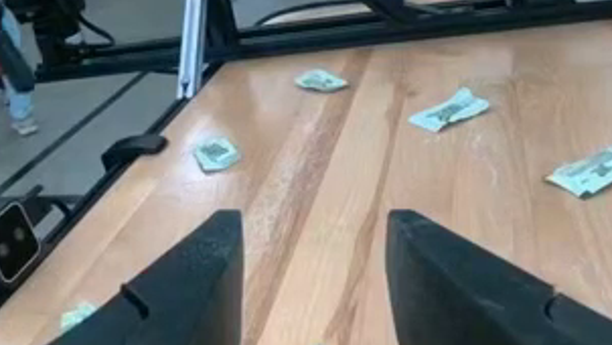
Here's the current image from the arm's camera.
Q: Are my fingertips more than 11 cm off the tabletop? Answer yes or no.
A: Yes.
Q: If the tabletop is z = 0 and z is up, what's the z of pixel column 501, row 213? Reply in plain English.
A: It's 0.0 cm up.
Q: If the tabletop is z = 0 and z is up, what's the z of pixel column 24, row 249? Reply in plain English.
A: It's 1.8 cm up.
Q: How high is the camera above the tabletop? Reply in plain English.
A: It's 23.9 cm up.
